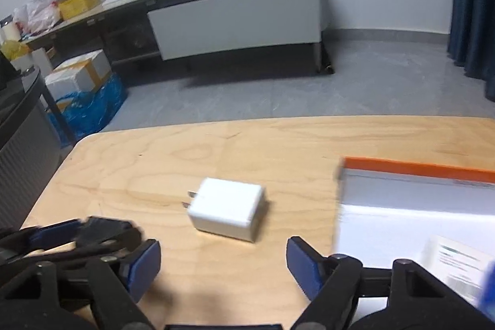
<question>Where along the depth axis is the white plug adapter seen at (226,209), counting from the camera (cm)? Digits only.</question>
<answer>21.4</answer>
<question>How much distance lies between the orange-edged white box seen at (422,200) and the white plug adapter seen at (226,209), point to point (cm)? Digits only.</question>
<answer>14.9</answer>
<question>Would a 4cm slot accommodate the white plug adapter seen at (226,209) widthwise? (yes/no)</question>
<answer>No</answer>
